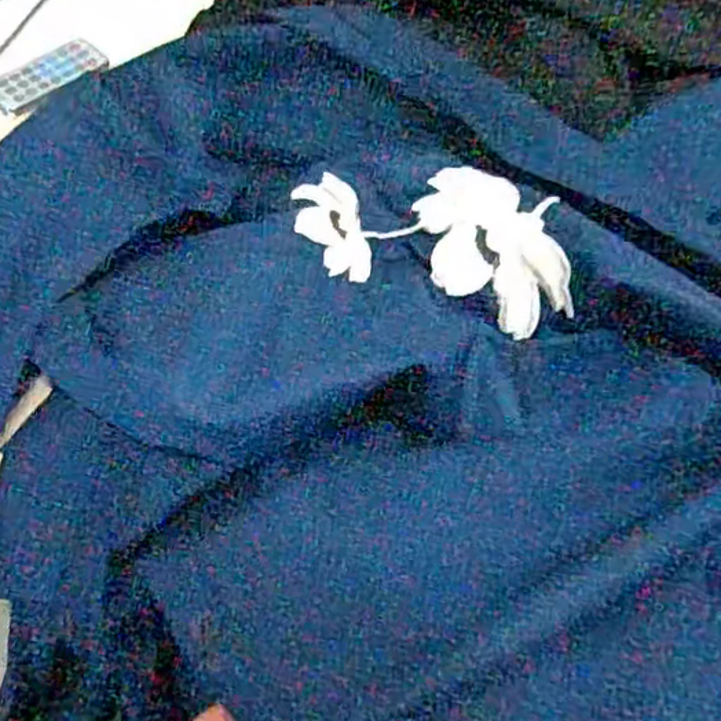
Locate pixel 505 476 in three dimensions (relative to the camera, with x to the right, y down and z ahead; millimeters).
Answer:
(72, 59, 434)

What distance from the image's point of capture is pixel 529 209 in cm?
39.9

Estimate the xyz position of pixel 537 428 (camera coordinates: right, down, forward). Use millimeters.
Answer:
(87, 34, 431)

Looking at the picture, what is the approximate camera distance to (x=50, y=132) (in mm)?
471

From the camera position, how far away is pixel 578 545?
1.392 ft

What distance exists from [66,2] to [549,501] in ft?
1.64

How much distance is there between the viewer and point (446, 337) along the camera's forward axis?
433 mm

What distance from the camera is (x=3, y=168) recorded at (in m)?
0.46

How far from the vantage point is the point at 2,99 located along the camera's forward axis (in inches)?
21.20

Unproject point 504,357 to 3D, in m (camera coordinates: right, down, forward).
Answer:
(0.071, -0.002, 0.429)

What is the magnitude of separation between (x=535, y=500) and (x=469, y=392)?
0.06m

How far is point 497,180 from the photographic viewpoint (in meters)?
0.41

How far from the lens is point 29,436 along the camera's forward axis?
16.05 inches

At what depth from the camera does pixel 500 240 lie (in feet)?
1.32

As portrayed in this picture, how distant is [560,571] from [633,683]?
2.26 inches
